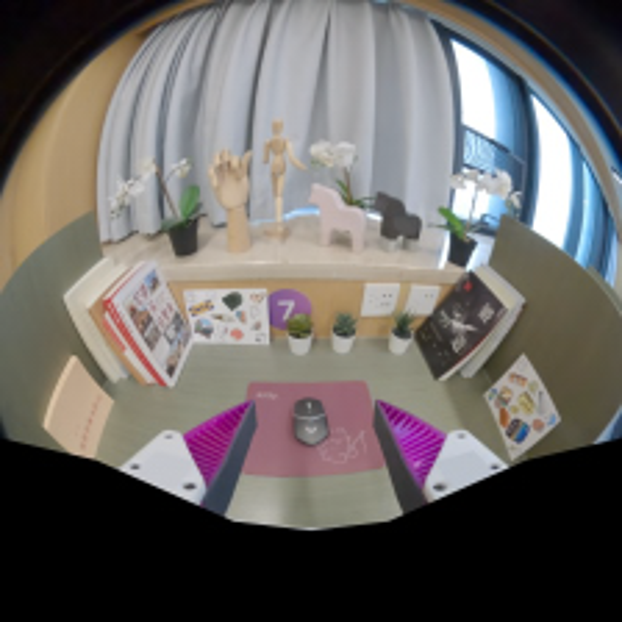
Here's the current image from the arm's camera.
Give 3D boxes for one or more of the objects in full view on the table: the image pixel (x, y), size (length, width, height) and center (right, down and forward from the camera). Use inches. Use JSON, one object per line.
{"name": "small potted succulent", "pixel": [298, 326], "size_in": [2.2, 1.4, 3.8], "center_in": [-1.0, 2.4, 22.5]}
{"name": "small potted succulent", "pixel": [342, 334], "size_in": [2.1, 1.4, 3.7], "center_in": [3.0, 2.3, 22.9]}

